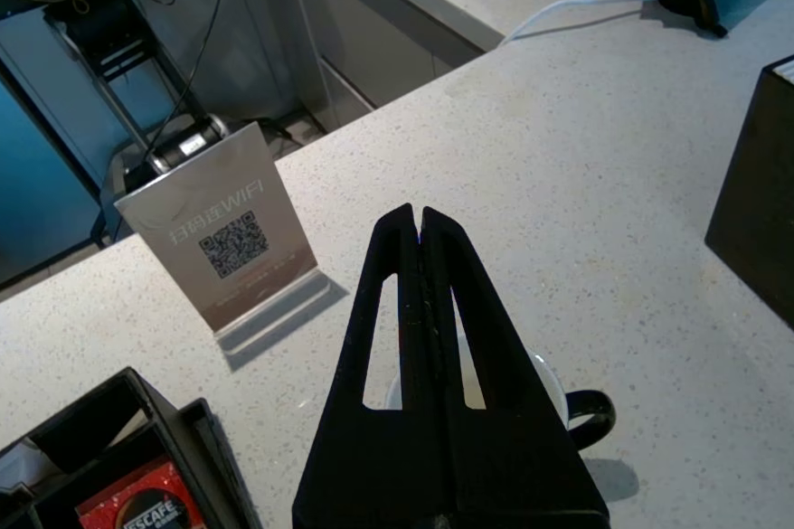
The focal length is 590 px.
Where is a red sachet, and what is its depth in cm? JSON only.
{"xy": [144, 523], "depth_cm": 34.1}
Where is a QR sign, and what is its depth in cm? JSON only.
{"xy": [222, 238], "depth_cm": 41.3}
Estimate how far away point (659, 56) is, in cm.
57.6
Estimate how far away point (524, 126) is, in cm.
55.1
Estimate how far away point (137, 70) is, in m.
1.39
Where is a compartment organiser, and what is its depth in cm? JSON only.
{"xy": [86, 468], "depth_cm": 33.1}
